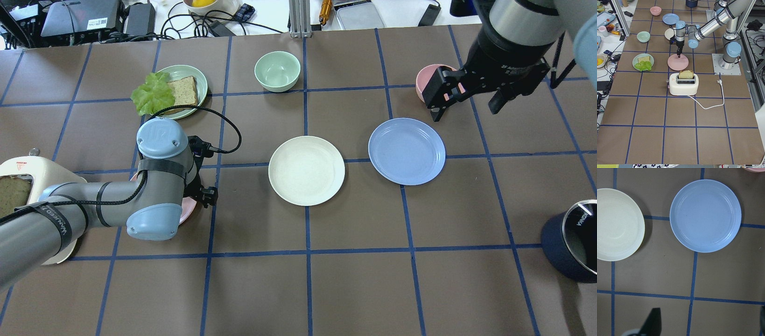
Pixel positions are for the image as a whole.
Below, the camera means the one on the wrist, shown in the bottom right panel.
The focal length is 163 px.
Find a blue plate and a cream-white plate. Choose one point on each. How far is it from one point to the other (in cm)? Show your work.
Blue plate: at (705, 215), depth ≈ 47.5 cm
Cream-white plate: at (610, 224), depth ≈ 47.3 cm
Offset in the image plane ≈ 27.7 cm
Depth offset = 47.5 - 47.3 = 0.2 cm
Straight-line distance = √(offset in the image plane² + depth offset²) = √(27.7² + 0.2²) = 27.7 cm
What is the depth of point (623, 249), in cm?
48.2
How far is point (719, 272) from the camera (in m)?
0.507
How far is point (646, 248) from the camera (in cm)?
49.1
